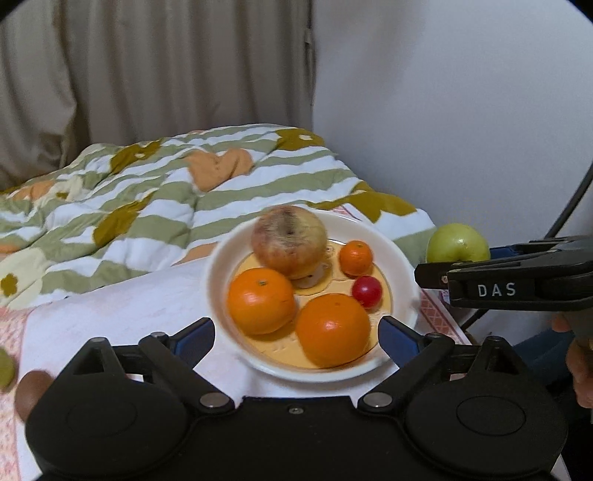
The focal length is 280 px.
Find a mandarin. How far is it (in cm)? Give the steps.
Position in the image: (260, 299)
Opposite edges: (227, 308), (293, 293)
Apparent size = sqrt((293 - 227)^2 + (308 - 293)^2) = 68 px
Physical size: about 5.5 cm
Distance from the camera = focal length * physical size / apparent size = 280 * 5.5 / 68 = 22.6 cm
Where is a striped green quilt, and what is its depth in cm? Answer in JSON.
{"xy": [124, 212], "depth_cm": 61.2}
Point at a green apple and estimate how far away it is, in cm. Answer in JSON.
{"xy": [454, 242], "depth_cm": 17.7}
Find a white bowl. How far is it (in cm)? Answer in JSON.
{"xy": [233, 249], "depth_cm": 28.3}
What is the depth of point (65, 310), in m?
0.235
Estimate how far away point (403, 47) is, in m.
0.600
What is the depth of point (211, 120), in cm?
120.2
